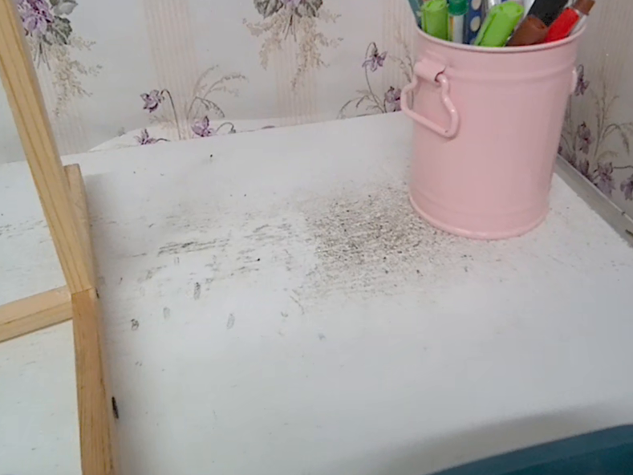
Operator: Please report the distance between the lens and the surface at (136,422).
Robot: approx. 25.2 cm
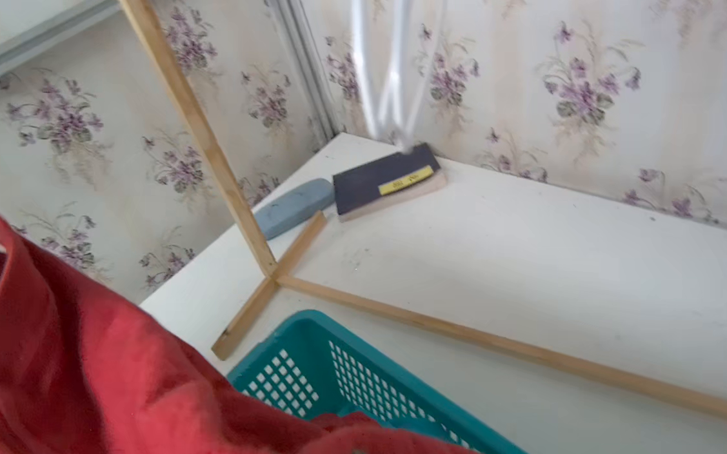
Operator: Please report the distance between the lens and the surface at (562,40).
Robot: approx. 55.9 cm
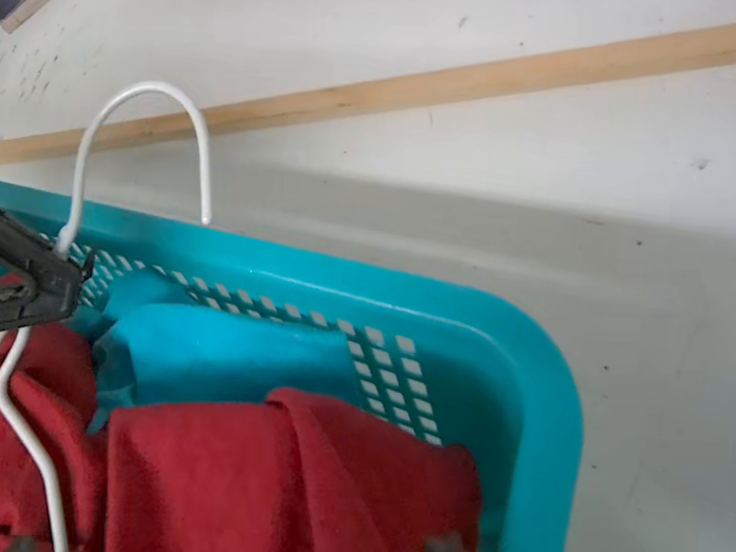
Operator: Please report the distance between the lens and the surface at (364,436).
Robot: approx. 17.7 cm
